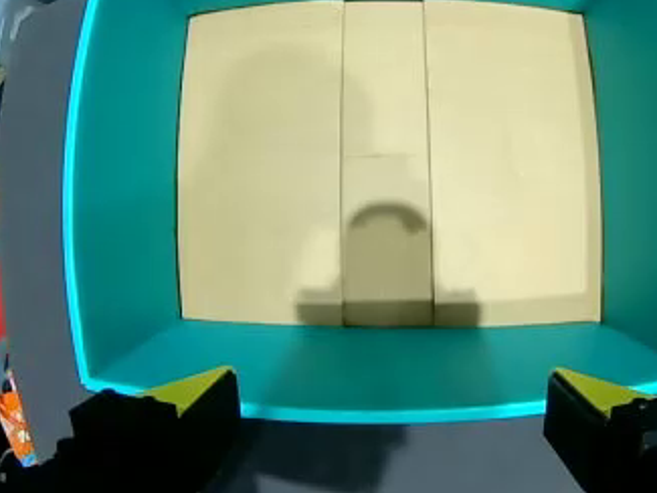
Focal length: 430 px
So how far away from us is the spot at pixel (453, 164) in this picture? 314 millimeters
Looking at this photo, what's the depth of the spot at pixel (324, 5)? 319 millimeters
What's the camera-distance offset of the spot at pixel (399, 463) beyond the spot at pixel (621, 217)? 79 millimeters
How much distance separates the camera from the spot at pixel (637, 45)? 210 millimeters
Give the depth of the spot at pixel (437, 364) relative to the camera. 250 millimeters
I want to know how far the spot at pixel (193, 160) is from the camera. 348 millimeters
